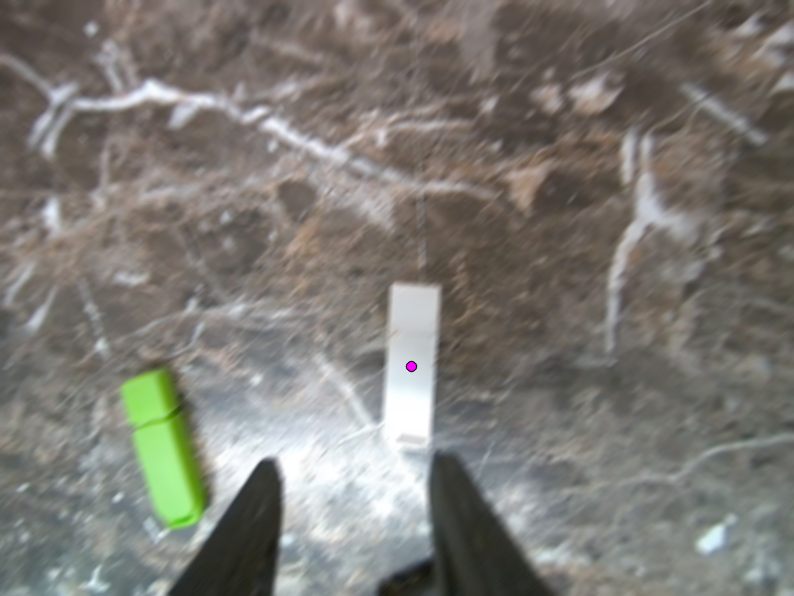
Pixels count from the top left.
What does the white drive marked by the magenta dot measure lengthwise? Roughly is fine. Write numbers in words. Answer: six centimetres
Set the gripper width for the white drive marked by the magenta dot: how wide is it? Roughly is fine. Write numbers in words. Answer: two centimetres
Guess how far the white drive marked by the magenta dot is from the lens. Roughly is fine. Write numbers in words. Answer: thirteen centimetres
